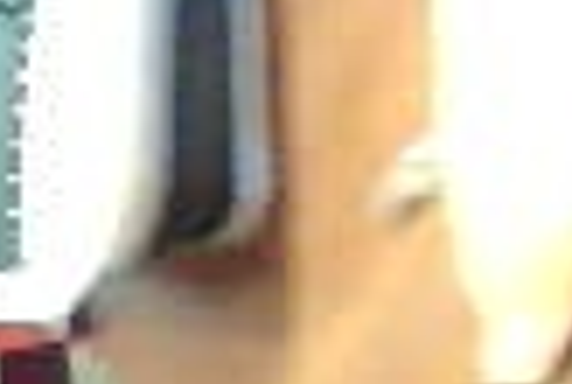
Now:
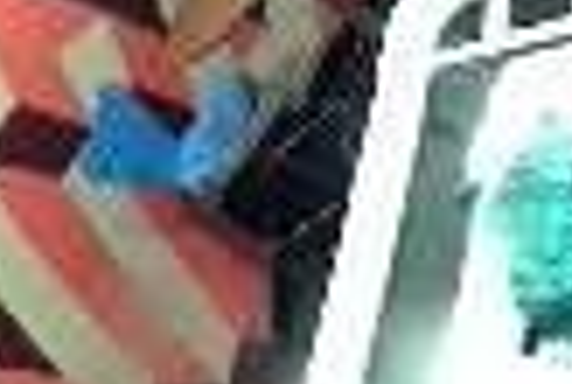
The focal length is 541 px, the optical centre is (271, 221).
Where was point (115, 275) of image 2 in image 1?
out of view
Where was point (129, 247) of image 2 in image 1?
out of view
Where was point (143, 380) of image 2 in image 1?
out of view
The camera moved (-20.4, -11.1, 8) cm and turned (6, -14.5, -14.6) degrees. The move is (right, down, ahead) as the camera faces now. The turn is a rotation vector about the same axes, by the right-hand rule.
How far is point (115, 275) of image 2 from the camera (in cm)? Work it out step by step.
Match in image 1: out of view, so can't triangulate
Depth: about 194.3 cm
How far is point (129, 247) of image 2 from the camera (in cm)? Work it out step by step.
Match in image 1: out of view, so can't triangulate
Depth: about 208.1 cm
